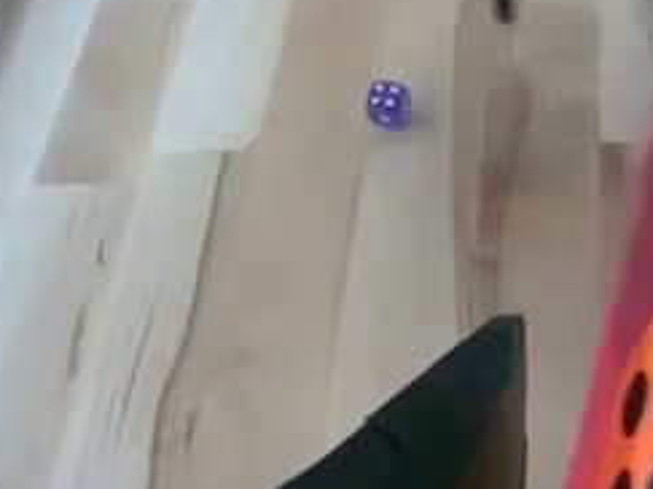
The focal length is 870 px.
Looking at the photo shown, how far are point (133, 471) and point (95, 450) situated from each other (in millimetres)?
16

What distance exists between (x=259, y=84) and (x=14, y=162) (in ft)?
0.33

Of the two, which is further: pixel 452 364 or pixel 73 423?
pixel 73 423

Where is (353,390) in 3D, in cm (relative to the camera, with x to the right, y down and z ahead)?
(1.0, 4.8, 29.5)

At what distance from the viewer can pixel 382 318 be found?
303mm

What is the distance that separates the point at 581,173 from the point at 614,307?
0.06m

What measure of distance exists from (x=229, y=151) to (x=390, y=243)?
78mm

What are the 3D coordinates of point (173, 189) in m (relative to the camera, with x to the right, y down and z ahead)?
(-0.055, -0.021, 0.353)

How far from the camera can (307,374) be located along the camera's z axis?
0.30 metres

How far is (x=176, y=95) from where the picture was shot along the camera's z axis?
0.37 meters

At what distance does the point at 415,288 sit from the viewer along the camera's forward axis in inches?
11.99

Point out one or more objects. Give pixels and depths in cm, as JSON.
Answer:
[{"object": "tiny purple die", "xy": [385, 106], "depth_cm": 32.9}]

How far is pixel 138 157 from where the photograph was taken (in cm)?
36.4

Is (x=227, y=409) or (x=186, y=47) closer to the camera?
(x=227, y=409)

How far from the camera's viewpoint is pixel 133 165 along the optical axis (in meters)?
0.36

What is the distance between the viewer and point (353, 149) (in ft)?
1.11

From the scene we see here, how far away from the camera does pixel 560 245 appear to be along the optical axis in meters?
0.29

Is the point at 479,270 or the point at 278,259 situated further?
the point at 278,259
